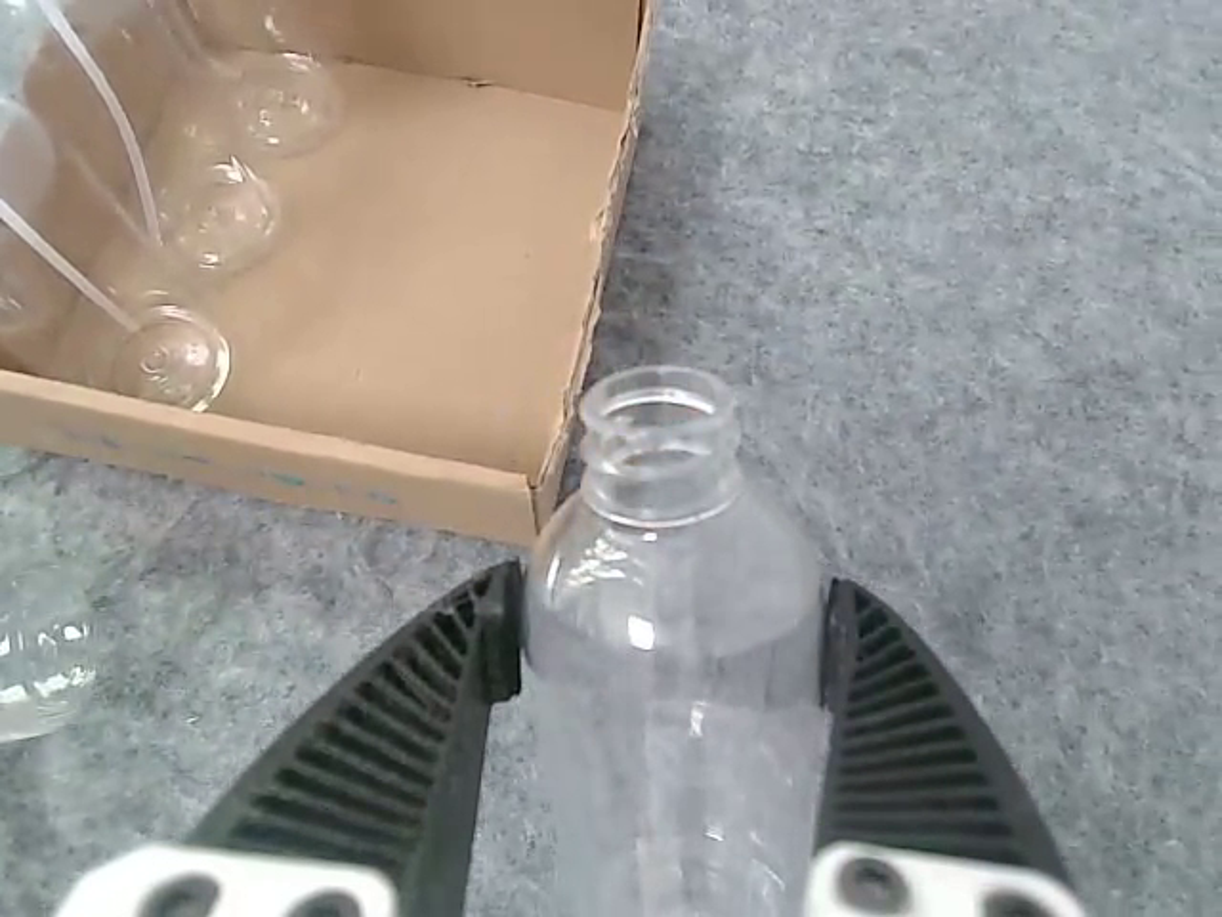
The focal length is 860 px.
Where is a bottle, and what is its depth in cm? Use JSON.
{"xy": [676, 587], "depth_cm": 12.9}
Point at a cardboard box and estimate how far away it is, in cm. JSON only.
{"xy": [409, 335], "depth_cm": 27.8}
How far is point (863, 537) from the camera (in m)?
0.258
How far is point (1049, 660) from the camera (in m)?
0.244
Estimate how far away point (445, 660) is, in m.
0.115
